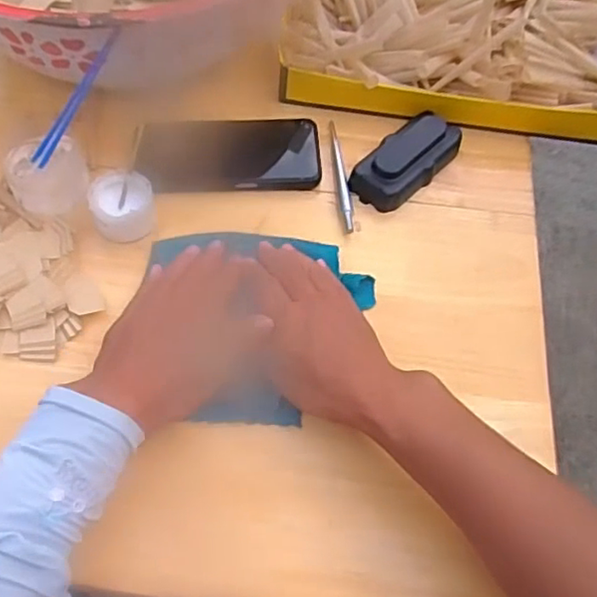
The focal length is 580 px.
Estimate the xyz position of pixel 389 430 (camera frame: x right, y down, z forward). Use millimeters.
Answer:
(57, 86, 368)

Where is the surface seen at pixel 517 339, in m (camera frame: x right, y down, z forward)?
(0.163, 0.034, 0.452)

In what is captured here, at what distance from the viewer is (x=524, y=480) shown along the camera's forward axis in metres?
0.324

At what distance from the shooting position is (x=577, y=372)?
42.15 inches

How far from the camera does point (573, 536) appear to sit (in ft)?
0.984

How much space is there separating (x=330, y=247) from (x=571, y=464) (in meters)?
0.732

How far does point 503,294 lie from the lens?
0.474 meters

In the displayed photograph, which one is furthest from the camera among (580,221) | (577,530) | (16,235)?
(580,221)

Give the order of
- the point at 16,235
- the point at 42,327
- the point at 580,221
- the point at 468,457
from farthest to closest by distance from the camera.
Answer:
the point at 580,221 > the point at 16,235 > the point at 42,327 > the point at 468,457

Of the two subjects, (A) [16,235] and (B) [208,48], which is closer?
(A) [16,235]

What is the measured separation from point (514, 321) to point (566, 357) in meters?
0.716

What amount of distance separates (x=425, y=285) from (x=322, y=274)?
94 millimetres

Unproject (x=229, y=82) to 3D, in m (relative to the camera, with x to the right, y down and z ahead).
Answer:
(-0.068, -0.197, 0.571)

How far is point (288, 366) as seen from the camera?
1.284 feet

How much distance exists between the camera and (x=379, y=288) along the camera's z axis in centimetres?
48.4

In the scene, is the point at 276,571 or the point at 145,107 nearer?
the point at 276,571

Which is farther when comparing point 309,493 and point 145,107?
point 145,107

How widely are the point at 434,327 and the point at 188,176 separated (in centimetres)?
25.4

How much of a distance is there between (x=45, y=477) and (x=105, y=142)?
1.088ft

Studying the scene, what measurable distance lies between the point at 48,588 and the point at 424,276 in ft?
1.166

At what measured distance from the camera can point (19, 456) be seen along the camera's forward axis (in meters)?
0.302

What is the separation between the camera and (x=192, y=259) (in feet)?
1.466

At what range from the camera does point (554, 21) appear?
58.5cm
